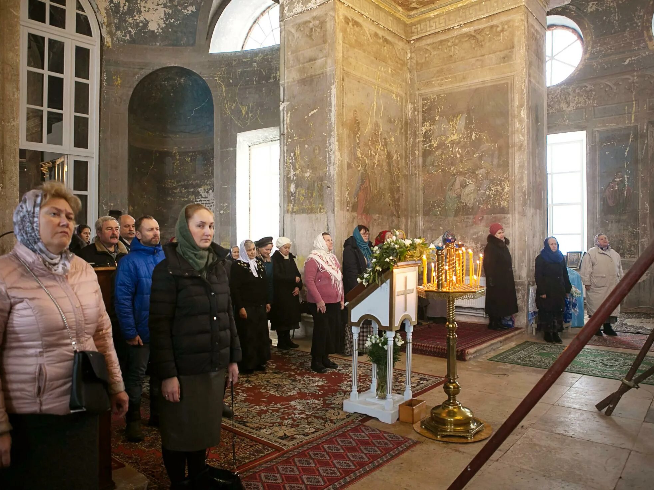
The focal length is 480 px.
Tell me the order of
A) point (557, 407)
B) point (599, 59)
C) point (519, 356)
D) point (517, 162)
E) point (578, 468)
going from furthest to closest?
point (599, 59)
point (517, 162)
point (519, 356)
point (557, 407)
point (578, 468)

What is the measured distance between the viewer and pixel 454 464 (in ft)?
12.0

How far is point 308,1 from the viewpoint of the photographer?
892 centimetres

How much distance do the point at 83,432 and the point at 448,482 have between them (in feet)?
7.97

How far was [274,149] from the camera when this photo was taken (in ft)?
44.0

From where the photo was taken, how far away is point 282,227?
30.7ft

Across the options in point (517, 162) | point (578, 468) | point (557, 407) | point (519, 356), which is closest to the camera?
point (578, 468)

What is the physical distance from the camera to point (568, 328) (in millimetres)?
9080

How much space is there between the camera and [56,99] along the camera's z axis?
1030cm

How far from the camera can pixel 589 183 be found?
12613mm

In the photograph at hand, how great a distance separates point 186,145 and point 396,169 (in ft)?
22.3

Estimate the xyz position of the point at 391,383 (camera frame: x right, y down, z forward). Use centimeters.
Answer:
(60, 131, 457)

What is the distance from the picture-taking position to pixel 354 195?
898 centimetres

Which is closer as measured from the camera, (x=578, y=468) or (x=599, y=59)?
(x=578, y=468)

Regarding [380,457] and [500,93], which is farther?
[500,93]

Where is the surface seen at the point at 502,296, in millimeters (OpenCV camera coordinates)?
(3078, 902, 8548)

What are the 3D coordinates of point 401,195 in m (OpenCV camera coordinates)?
(1.60, -1.05, 10.41)

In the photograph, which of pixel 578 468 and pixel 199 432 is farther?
pixel 578 468

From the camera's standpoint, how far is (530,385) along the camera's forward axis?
563 centimetres

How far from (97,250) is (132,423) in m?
1.67

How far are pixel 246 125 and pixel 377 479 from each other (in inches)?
436

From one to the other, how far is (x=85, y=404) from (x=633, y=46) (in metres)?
14.1

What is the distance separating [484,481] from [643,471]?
119 cm
